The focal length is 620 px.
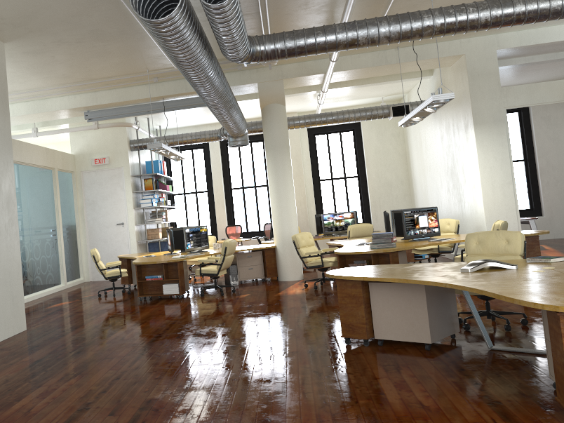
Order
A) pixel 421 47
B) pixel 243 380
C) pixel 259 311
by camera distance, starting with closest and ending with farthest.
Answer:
pixel 243 380
pixel 259 311
pixel 421 47

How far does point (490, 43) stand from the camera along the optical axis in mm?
13010

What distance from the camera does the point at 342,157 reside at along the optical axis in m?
20.3

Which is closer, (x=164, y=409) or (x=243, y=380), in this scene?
(x=164, y=409)

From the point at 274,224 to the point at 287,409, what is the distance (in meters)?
8.75

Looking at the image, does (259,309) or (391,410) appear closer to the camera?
(391,410)

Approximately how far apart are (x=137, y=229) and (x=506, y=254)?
10898 mm

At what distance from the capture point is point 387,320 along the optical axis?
6727 mm

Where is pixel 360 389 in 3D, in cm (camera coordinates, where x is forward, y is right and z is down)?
(524, 59, 140)

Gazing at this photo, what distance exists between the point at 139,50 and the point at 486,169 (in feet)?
22.8

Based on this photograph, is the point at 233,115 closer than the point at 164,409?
No

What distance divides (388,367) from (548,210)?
15446mm

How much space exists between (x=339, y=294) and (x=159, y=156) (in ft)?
44.9

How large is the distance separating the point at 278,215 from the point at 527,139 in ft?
32.6

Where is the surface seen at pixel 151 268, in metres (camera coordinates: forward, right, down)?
(11.71, -2.45, 1.10)

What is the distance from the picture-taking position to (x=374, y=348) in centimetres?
667

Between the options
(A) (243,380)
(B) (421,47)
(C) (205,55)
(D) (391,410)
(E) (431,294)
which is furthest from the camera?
(B) (421,47)

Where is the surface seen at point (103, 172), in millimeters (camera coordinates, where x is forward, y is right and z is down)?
(16335, -4763, -1036)

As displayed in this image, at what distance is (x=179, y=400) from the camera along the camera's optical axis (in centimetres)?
503

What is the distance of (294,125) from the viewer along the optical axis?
15854mm

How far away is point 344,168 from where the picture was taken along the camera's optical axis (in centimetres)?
2026

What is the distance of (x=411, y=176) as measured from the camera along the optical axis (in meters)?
19.6

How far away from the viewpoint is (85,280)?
16322mm
